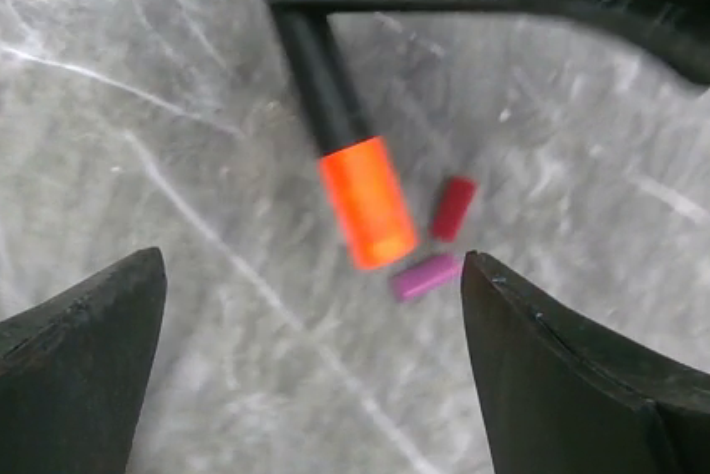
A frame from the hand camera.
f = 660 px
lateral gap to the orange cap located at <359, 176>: right by 0.012 meters
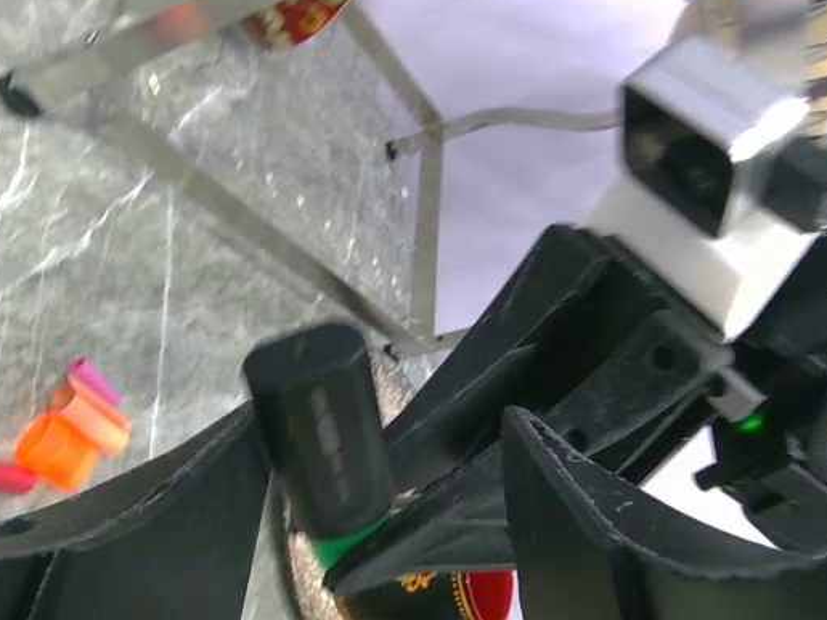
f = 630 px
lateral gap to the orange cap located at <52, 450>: left by 0.164 meters
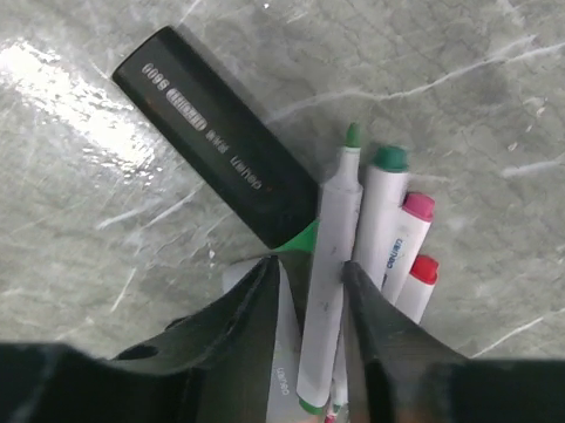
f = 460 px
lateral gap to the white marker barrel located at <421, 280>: right by 0.041 meters
